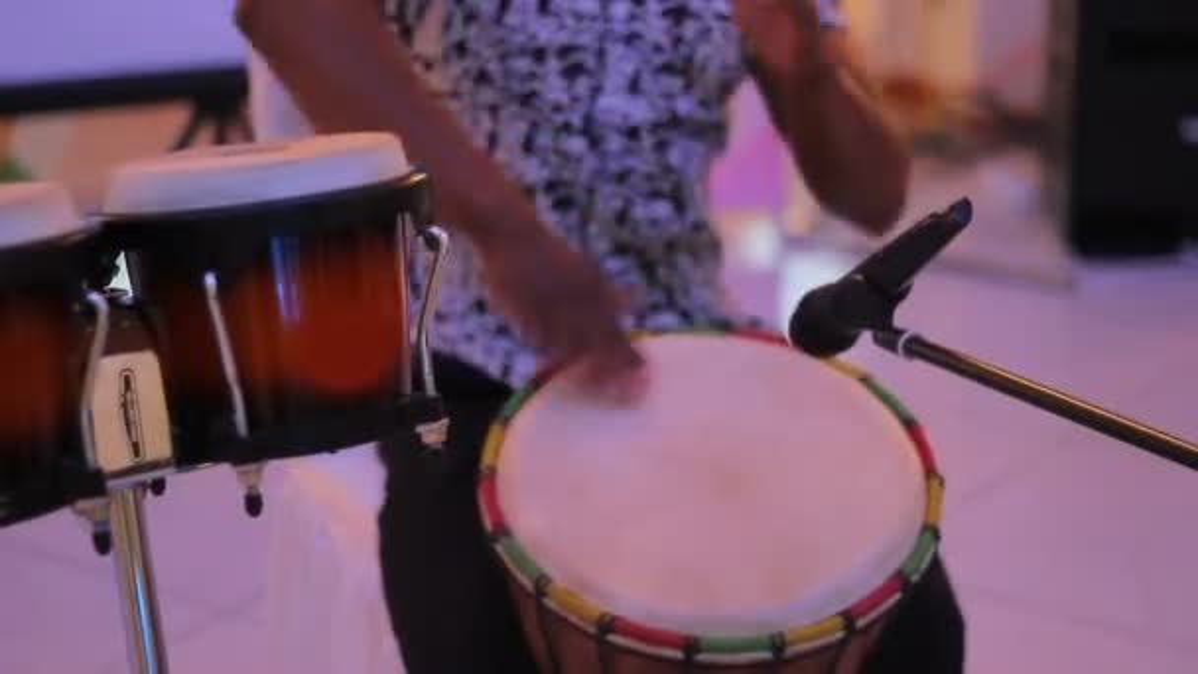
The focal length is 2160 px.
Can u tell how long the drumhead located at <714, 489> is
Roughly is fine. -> 0.3 m
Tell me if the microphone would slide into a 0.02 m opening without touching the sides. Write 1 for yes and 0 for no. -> 0
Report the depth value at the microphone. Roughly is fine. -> 1.3 m
